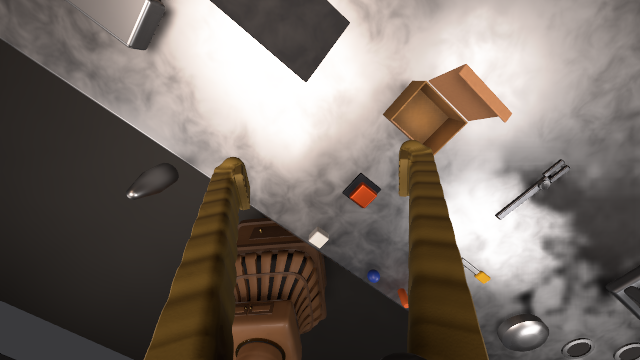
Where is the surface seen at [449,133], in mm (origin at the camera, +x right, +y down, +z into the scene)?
(263, -94, 495)

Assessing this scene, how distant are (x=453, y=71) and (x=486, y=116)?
107mm

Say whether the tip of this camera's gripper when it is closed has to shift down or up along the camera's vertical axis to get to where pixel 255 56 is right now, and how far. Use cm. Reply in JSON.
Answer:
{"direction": "up", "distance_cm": 24.2}

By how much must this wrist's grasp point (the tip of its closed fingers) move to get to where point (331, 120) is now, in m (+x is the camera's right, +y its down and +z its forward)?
(0.024, -0.122, 0.313)

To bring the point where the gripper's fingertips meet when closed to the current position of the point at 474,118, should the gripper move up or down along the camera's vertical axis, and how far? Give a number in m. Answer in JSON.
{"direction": "up", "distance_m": 0.102}

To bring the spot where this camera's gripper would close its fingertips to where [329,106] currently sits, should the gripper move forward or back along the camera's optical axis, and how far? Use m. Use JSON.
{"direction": "forward", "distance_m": 0.301}

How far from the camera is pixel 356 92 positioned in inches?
20.59

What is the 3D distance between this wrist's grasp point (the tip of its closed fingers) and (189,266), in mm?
153

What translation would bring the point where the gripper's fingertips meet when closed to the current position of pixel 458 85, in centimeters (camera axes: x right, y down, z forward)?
(22.7, -14.5, 16.9)

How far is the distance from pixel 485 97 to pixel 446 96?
0.272ft

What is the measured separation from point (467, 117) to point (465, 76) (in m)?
0.12

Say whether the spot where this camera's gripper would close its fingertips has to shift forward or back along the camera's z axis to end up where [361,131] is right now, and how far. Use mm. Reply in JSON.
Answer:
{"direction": "forward", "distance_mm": 321}

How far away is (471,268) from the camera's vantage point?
2.255ft

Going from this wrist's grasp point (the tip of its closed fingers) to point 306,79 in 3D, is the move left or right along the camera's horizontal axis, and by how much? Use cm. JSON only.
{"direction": "left", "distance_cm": 3.0}

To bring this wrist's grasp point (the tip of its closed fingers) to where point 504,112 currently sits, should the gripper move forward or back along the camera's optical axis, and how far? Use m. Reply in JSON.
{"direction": "forward", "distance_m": 0.146}

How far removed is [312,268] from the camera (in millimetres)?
1241

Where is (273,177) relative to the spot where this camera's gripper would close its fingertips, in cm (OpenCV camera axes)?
(-11.7, 0.5, 36.8)

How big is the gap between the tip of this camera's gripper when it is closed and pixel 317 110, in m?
0.34

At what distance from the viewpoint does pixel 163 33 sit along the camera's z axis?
0.49 meters

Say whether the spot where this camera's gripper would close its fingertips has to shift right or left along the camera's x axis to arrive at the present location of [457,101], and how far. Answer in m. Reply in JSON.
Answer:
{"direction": "right", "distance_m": 0.245}
